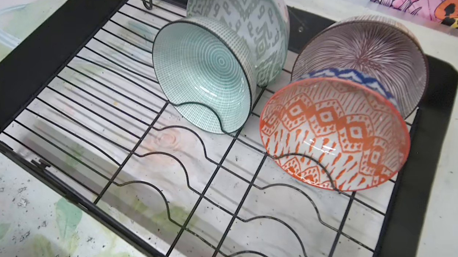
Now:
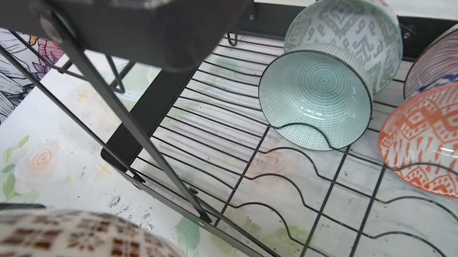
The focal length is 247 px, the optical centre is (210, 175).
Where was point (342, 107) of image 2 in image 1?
[236, 91]
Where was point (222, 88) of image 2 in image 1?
[129, 55]
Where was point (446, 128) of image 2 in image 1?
[319, 124]
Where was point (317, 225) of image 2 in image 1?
[197, 207]
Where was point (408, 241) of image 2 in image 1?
[276, 224]
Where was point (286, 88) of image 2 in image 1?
[184, 63]
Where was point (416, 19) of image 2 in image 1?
[308, 14]
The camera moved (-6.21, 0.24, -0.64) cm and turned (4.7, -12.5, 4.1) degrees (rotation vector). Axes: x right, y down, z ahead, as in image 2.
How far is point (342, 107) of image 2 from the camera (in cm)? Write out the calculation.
Same point in image 1: (236, 91)
Lens distortion: small, but non-square pixels can throw off triangulation
Estimated depth ≈ 26.6 cm
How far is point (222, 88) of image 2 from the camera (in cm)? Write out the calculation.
Same point in image 1: (129, 55)
Lens distortion: small, but non-square pixels can throw off triangulation
Estimated depth ≈ 37.3 cm
